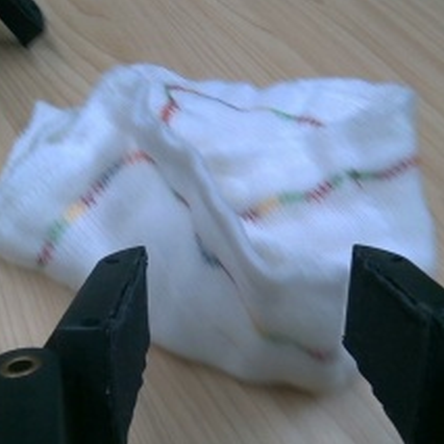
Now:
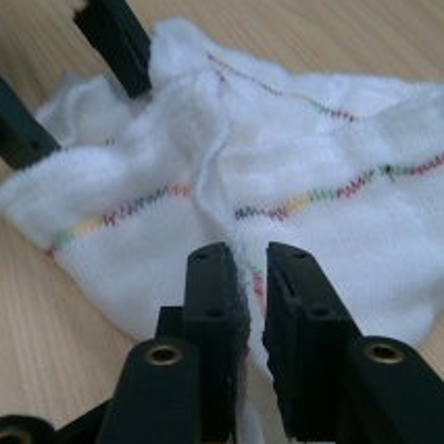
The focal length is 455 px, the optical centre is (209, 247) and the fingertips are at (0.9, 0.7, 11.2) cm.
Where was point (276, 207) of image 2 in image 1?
[249, 208]
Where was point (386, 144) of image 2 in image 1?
[353, 150]
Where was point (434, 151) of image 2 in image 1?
[400, 157]
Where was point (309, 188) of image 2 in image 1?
[280, 190]
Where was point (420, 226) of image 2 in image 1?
[387, 228]
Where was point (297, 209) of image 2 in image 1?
[268, 211]
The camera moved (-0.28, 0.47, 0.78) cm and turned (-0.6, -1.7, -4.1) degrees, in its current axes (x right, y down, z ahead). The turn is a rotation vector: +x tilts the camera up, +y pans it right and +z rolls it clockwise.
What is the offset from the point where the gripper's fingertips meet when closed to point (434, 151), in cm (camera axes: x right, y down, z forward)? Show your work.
In image 1: (400, 157)
Lens distortion: small
Corrected for the turn = (400, 157) rotated by (0.6, 1.7, 4.1) degrees = (423, 165)
Parallax in y = 165 - 151 = 14 px
Pixels from centre = 165 - 247 = -82 px
Depth = (focal length * move down - pixels from centre * move ahead) / parallax = (455 * 0.47 - (-82) * 0.78) / 14 = (213.85 - (-63.96)) / 14 = 277.81 / 14 = 19.8 cm
Right of the camera = (x - centre x) * depth / focal length = (434 - 209) * 19.8 / 455 = 9.8 cm
Down from the camera = (y - centre y) * depth / focal length = (151 - 247) * 19.8 / 455 = -4.2 cm
Offset = (right, down, depth) - fingertips = (9.8, -4.2, 19.8) - (0.9, 0.7, 11.2) = (8.9, -4.9, 8.6) cm
If I closed now, would that point be between the fingertips? no
